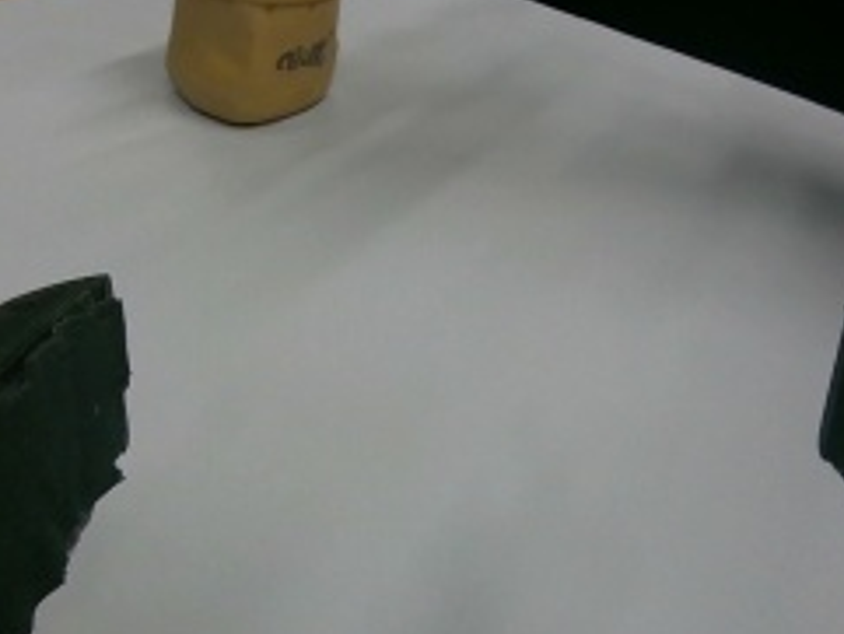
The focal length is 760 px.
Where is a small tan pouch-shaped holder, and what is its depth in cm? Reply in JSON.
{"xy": [250, 50], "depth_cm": 34.1}
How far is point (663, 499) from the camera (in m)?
0.240
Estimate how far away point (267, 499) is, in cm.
21.5
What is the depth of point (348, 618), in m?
0.193
